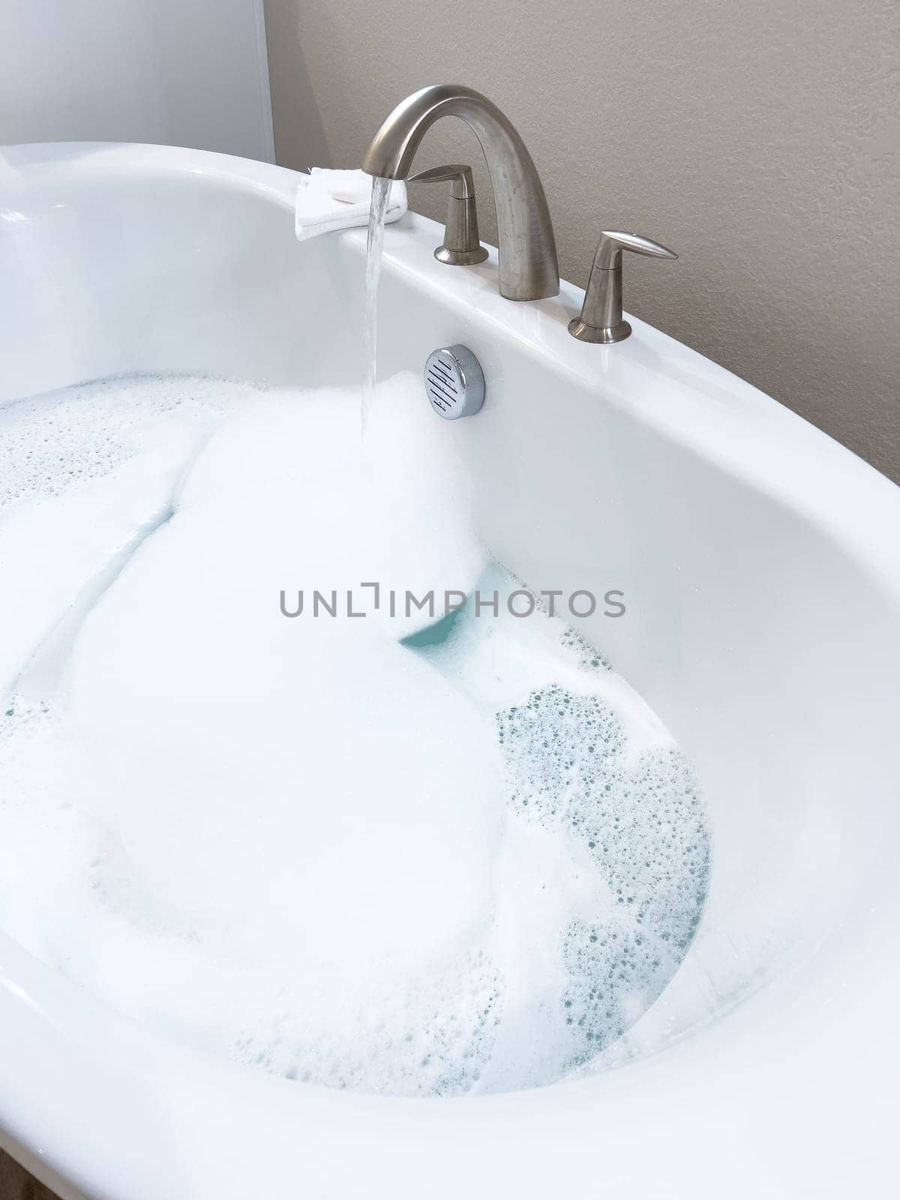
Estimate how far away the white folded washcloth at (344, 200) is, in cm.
126.6
